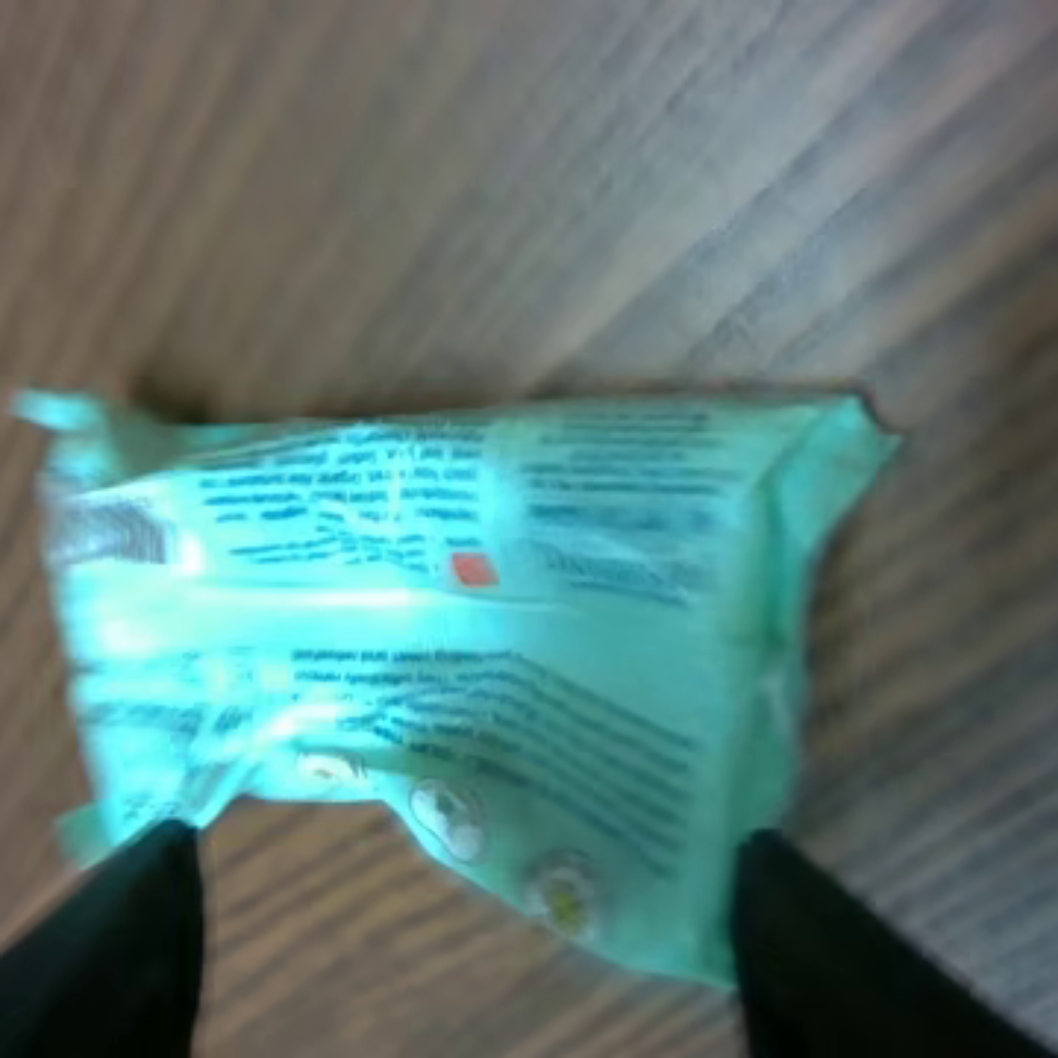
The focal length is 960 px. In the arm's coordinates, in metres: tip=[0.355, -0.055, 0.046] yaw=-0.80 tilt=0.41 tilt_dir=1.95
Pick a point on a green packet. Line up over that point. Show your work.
Green packet: pixel (445, 615)
Where the gripper would land: (580, 739)
Error right in the image ≈ -0.019 m
Error up in the image ≈ 0.013 m
Image right, in the arm's axes = (cos(yaw), sin(yaw)) = (cos(-0.80), sin(-0.80)) = (0.697, -0.717)
Image up, in the arm's axes = (-sin(yaw), cos(yaw)) = (0.717, 0.697)
Move = error right × image right + error up × image up = -0.019 × (0.697, -0.717) + 0.013 × (0.717, 0.697) = (-0.004, 0.023) m
Goal = tip + move = (0.355, -0.055) + (-0.004, 0.023) = (0.351, -0.032) m
Length of the move = √((-0.004)² + 0.023²) = 0.023 m
Lined up before the move (within 0.02 m)? 0.023 ≥ 0.02, so no
